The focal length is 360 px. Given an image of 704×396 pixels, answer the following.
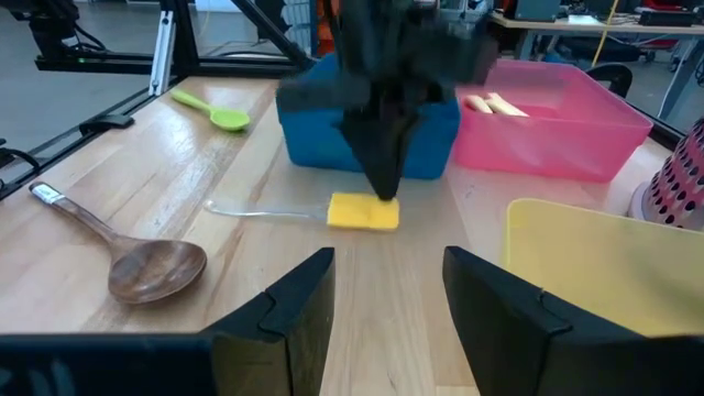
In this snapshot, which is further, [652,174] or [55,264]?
[652,174]

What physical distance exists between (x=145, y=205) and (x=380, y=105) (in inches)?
9.09

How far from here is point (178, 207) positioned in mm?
322

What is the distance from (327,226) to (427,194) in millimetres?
110

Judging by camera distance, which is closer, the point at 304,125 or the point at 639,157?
the point at 304,125

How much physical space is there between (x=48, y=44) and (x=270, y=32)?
40.2 cm

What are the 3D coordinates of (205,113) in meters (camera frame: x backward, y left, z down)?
(-0.508, 0.215, -0.126)

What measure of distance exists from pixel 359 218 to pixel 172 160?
0.761 ft

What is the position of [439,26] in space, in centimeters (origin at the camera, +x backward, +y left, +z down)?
(-23.8, -5.6, -11.7)

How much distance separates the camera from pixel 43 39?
2.062 ft

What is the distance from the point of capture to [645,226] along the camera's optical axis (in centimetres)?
21.0

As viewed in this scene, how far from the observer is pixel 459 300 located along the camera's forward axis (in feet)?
0.306

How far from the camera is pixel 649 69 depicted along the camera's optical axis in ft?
10.865

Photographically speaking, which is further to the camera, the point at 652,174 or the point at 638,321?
the point at 652,174

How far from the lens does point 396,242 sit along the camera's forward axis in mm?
293

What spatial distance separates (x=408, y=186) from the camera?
1.200 ft

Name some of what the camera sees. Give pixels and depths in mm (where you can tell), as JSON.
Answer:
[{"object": "small yellow spatula", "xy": [365, 212], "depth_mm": 316}, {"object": "clear handle", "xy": [259, 207]}]

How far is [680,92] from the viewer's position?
7.998ft
